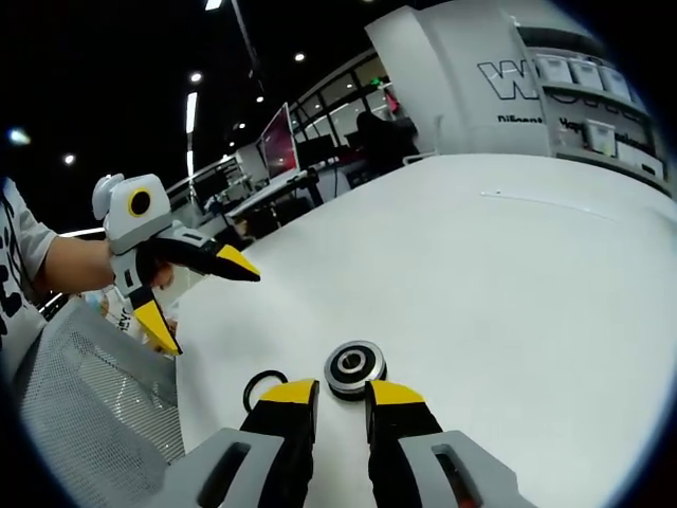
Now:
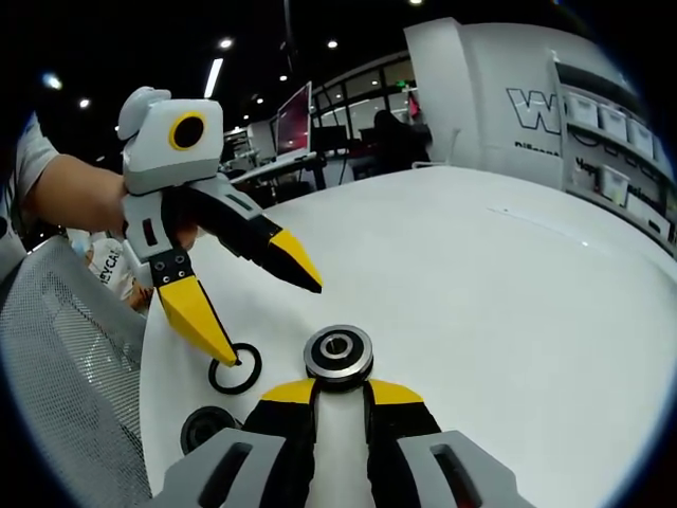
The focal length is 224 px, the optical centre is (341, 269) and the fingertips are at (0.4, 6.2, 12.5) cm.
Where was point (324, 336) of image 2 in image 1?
[339, 353]
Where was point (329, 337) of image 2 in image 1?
[344, 354]
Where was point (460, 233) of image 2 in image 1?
[457, 227]
